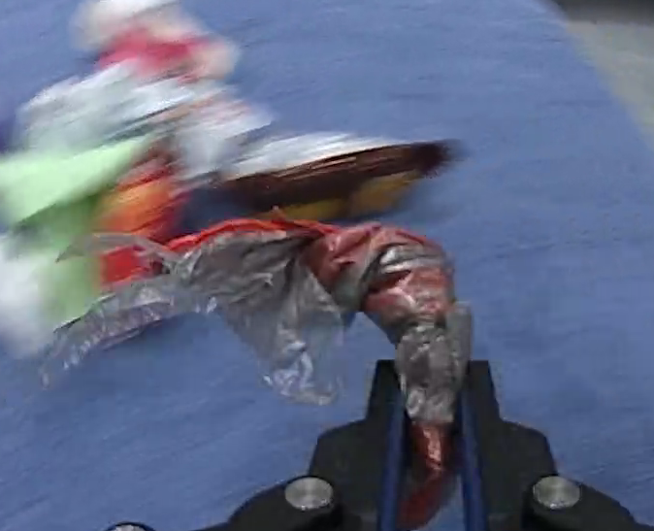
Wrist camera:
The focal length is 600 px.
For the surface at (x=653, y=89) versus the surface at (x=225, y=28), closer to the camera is the surface at (x=225, y=28).
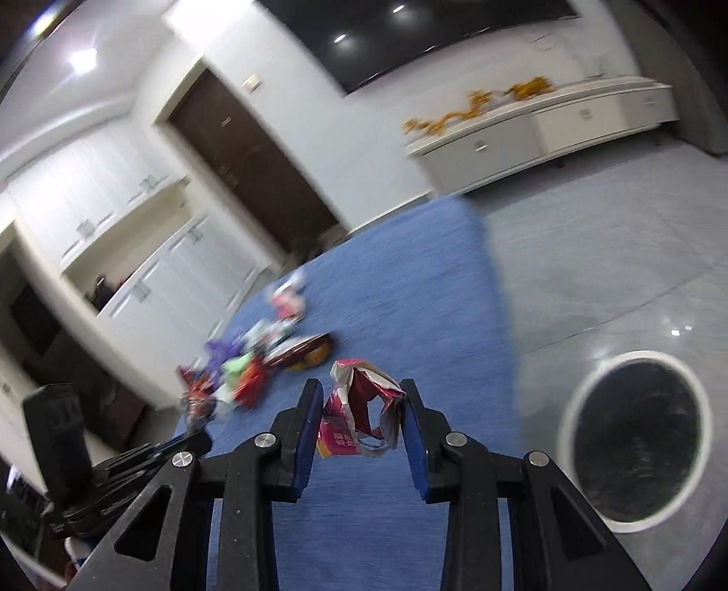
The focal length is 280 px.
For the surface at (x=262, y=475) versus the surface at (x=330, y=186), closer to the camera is the surface at (x=262, y=475).
